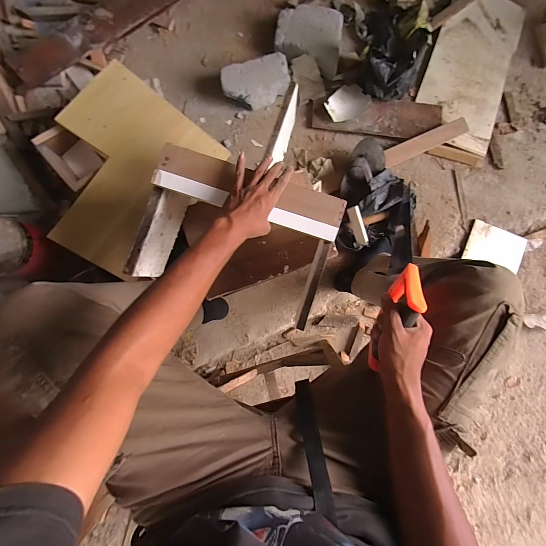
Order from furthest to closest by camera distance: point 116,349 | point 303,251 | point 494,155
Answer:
point 494,155 → point 303,251 → point 116,349

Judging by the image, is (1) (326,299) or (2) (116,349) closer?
(2) (116,349)

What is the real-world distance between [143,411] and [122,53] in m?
1.08

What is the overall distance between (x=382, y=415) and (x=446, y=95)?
39.96 inches

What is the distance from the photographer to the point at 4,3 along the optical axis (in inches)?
37.25

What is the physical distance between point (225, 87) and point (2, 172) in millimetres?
658

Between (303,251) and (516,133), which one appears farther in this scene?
(516,133)

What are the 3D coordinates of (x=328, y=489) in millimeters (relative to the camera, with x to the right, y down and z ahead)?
(69, 252, 361)

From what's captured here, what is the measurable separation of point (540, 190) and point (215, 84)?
1109 mm

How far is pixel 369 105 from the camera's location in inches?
35.03

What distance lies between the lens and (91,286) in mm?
557

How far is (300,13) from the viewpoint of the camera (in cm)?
88.0

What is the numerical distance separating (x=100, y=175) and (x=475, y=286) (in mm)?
907

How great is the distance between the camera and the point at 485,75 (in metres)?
0.91

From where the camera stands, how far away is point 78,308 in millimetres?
479

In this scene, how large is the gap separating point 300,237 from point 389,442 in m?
0.46

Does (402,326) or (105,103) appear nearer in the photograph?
(402,326)

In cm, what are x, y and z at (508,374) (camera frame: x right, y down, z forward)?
(77.0, 32.8, 92.9)

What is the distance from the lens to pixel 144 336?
34.6 centimetres

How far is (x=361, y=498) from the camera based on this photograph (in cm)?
37.0

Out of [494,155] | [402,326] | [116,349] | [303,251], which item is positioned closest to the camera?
[116,349]

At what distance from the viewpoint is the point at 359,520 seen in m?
0.35

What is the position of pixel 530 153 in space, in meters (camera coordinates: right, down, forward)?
(0.862, -0.398, 0.907)
